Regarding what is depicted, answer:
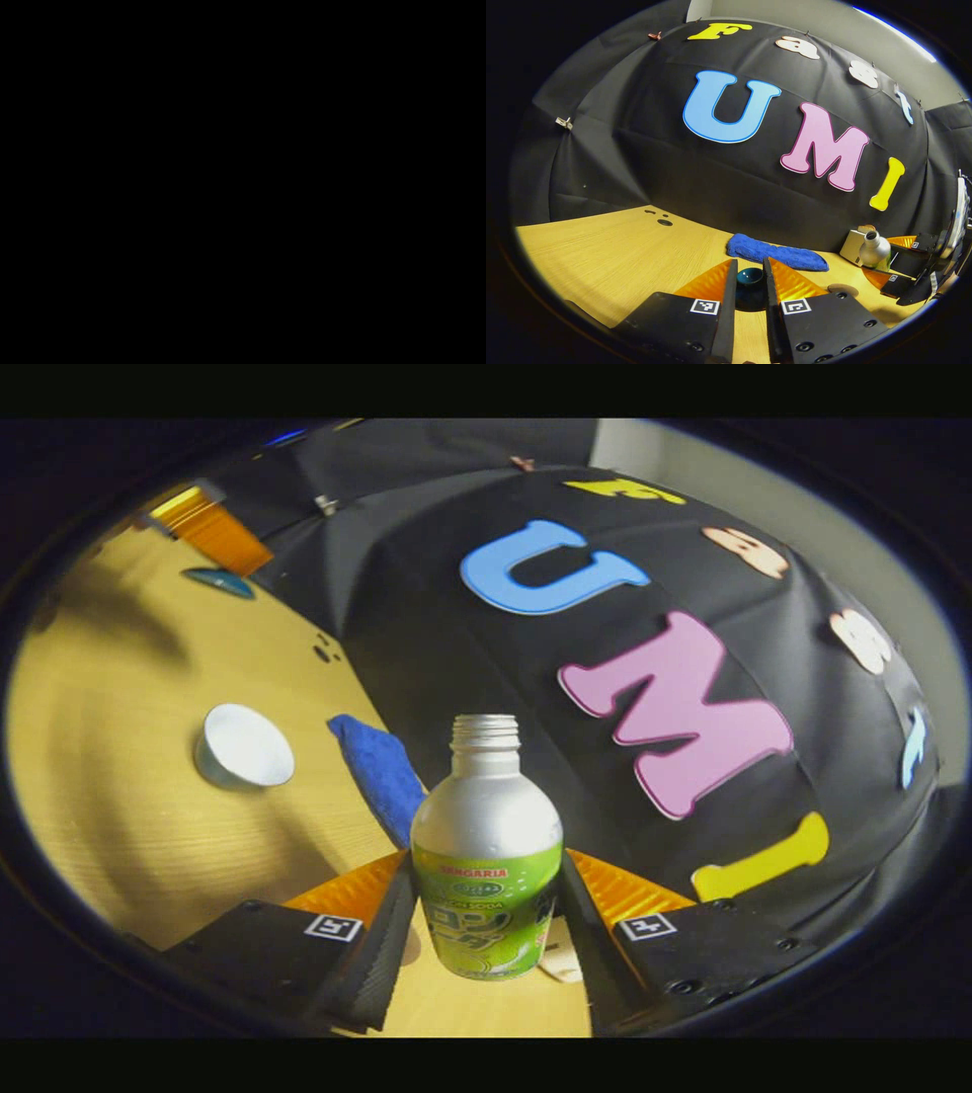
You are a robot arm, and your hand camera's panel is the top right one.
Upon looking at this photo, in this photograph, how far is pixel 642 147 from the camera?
568 millimetres

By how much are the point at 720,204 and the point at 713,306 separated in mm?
545

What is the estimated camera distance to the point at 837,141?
0.530 meters

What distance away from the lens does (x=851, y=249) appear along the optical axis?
0.508 m

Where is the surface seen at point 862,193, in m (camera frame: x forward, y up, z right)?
(0.530, -0.054, 0.578)

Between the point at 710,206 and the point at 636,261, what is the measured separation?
0.392m

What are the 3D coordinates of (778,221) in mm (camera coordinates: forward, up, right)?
(586, -170, 188)

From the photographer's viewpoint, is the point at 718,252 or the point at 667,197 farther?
the point at 667,197

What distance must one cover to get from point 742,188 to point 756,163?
0.115 metres

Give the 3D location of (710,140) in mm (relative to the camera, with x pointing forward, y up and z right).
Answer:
(561, 171, -67)

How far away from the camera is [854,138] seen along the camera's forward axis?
523mm

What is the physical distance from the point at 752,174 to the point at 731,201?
0.135 meters

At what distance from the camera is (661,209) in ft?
2.172

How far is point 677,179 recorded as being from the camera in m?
0.600

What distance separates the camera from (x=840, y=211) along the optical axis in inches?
21.77

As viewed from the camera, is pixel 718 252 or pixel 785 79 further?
pixel 785 79

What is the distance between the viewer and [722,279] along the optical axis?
0.334ft

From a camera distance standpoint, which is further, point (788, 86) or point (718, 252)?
point (788, 86)

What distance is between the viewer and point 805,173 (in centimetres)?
55.1

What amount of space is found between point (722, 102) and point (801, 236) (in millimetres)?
683

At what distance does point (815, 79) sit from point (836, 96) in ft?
0.440
